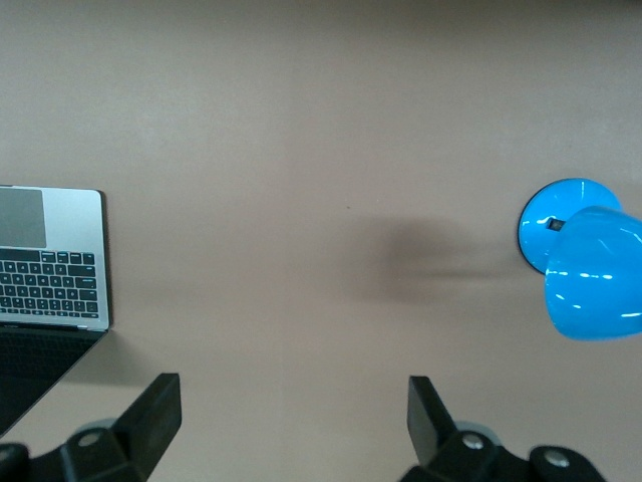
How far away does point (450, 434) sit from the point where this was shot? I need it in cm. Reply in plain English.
Around 11.1cm.

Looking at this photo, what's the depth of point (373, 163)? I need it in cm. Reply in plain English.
Estimated at 53.5cm.

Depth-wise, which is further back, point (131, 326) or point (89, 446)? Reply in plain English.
Point (131, 326) is the more distant one.

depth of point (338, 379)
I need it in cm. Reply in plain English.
Approximately 59.6cm.

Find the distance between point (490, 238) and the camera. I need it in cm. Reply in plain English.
Estimated at 55.0cm.

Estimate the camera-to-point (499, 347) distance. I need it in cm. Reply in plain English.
About 58.0cm from the camera.

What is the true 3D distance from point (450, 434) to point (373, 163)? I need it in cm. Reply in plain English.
The distance is about 45.6cm.

